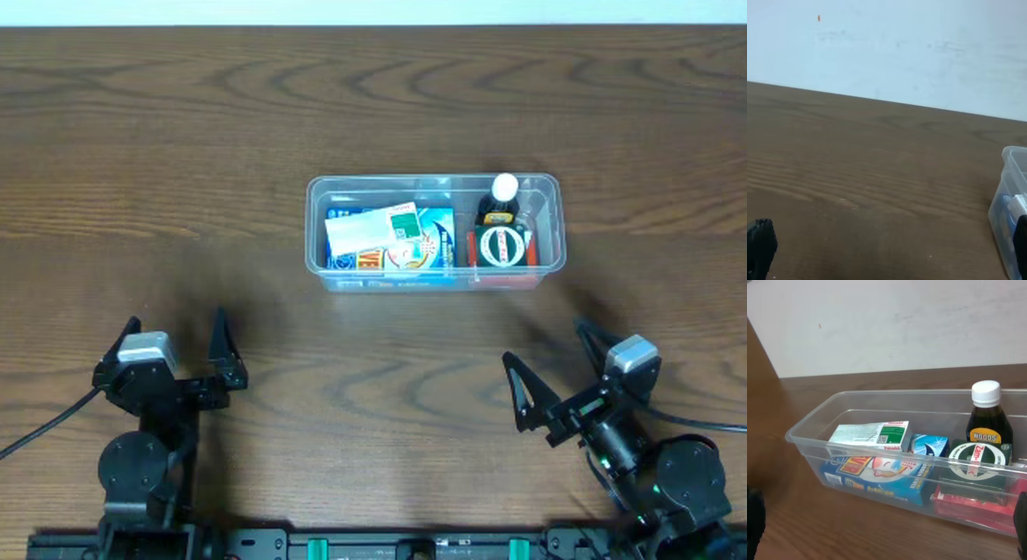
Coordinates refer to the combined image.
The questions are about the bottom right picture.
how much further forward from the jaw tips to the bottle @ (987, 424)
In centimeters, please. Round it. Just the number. 18
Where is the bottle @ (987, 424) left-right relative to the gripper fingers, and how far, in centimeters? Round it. right by 11
